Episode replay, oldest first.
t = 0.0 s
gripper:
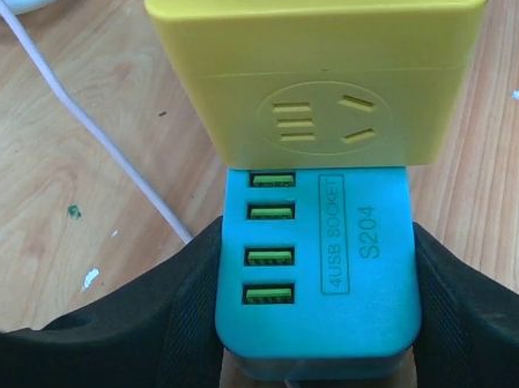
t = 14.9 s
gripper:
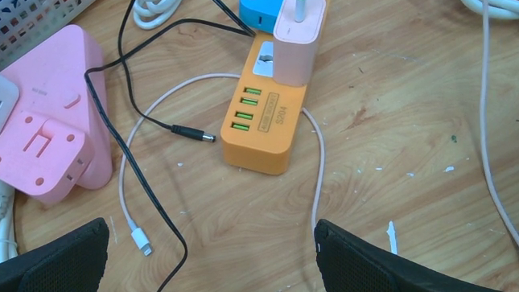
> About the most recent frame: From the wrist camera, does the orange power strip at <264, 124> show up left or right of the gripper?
Confirmed: right.
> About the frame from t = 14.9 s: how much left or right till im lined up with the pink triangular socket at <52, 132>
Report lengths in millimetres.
Should be 113 millimeters left.
